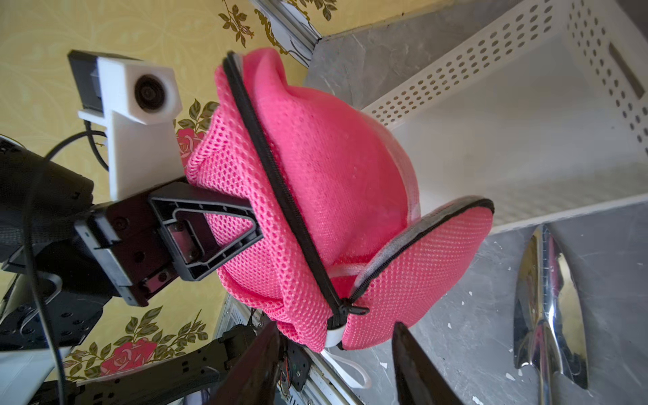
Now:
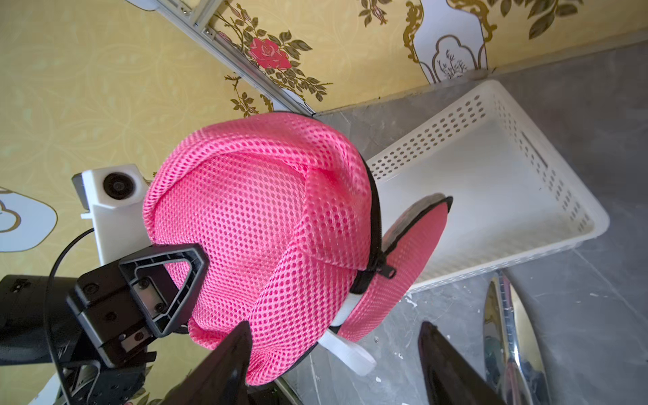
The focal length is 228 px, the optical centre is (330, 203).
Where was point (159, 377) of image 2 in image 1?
[170, 316]
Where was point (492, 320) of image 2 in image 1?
[526, 279]
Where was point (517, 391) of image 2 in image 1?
[546, 351]
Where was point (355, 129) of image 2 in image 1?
[372, 56]
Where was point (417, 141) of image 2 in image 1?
[456, 66]
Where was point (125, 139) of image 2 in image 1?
hidden
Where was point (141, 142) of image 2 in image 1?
hidden
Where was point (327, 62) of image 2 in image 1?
out of view
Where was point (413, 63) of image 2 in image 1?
out of view
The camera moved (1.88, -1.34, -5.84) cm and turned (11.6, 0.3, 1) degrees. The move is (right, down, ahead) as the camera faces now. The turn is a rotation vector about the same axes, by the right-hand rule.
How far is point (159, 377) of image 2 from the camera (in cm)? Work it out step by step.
In image 1: (170, 316)
Lens distortion: small, but non-square pixels can throw off triangulation
Depth by eye ≈ 63.6 cm
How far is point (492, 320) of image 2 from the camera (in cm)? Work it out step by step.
In image 1: (526, 279)
Lens distortion: small, but non-square pixels can throw off triangulation
Depth by eye ≈ 32.3 cm
